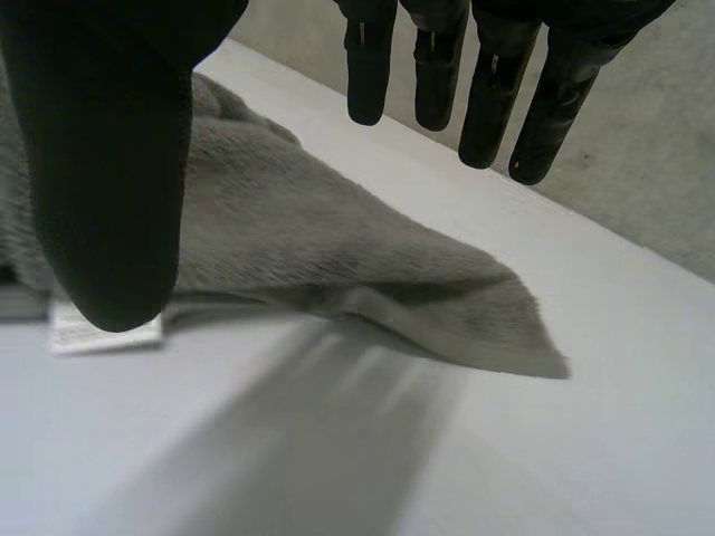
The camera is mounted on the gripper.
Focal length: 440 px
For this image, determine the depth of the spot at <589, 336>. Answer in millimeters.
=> about 455 mm
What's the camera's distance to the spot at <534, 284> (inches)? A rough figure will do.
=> about 20 in
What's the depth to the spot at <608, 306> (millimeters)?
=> about 506 mm
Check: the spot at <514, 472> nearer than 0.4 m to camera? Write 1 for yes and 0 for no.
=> 1
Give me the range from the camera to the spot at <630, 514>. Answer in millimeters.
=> about 313 mm
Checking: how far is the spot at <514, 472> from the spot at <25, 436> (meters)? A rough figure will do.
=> about 0.32 m
